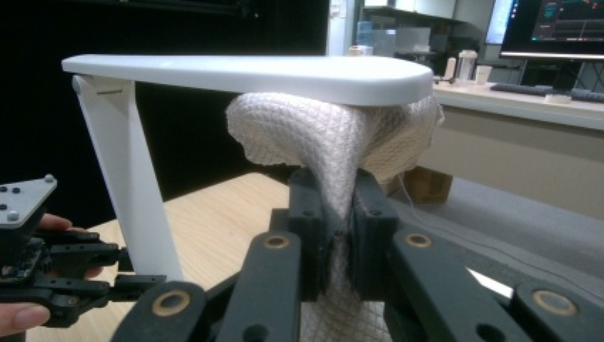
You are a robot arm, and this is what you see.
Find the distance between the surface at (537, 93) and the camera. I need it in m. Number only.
1.46
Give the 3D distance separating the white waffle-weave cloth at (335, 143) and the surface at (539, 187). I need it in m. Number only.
1.62
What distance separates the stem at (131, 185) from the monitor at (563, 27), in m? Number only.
1.95
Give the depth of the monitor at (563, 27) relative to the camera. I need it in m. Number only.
1.45
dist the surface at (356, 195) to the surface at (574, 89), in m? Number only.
2.03
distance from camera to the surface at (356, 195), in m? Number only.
0.08
